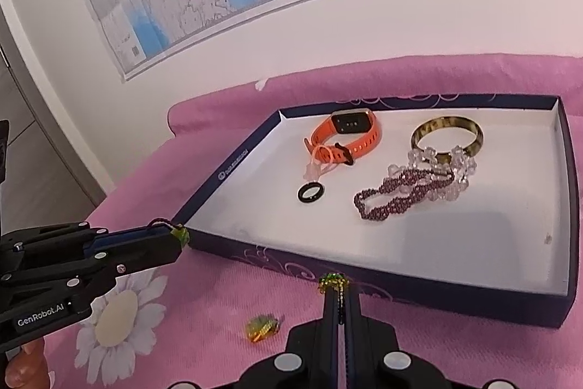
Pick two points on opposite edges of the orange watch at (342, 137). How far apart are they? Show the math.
Real size ≈ 6.9 cm
Edges: (315, 158), (374, 115)
Size in the image = √((374 - 315)² + (158 - 115)²) = 73 px
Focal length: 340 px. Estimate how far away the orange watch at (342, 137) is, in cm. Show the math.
Depth = focal length · real size / size in the image = 340 · 6.9 / 73 = 32.1 cm
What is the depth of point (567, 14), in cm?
22.1
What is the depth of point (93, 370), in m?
0.21
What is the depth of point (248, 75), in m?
0.48
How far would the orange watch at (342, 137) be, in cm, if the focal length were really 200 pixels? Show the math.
Depth = focal length · real size / size in the image = 200 · 6.9 / 73 = 18.9 cm
